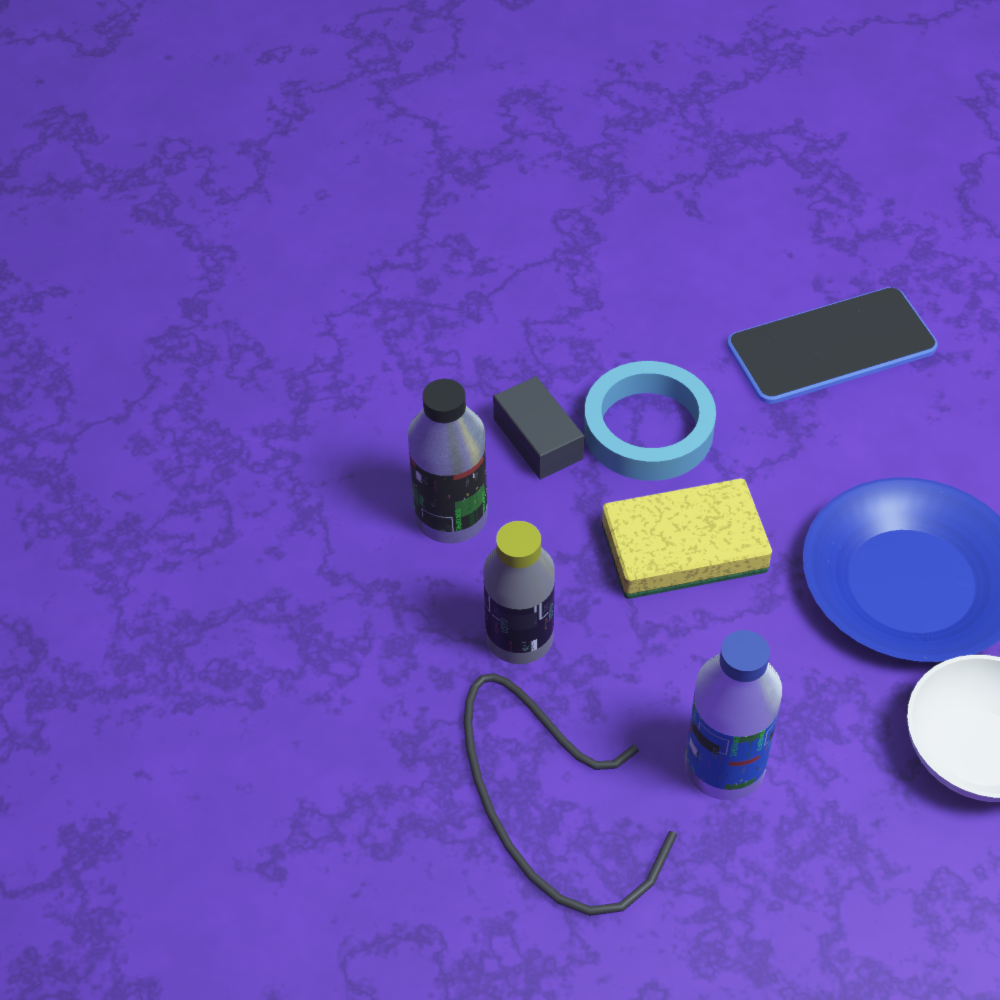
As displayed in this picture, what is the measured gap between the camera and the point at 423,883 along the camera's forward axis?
45.73 inches

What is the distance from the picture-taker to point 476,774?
3.946ft

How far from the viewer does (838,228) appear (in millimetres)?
1522

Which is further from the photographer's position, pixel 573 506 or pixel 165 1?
pixel 165 1

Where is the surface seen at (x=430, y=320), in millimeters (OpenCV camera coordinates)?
(-58, -149, 1464)

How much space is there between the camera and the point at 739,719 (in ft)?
3.649

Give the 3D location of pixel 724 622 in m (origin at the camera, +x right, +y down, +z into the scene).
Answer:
(0.163, 0.089, 1.281)

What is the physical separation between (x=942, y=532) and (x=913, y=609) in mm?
74

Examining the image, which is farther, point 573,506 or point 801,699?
point 573,506

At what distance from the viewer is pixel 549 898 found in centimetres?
115.4

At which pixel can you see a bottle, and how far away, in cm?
(519,595), 119.5 cm

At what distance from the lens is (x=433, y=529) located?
131.8cm

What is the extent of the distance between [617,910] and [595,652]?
0.199m

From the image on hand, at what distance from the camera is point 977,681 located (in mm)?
1228

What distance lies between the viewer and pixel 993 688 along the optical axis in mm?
1228

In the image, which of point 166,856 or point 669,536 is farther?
point 669,536

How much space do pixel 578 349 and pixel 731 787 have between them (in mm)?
420

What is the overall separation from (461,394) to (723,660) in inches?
10.88
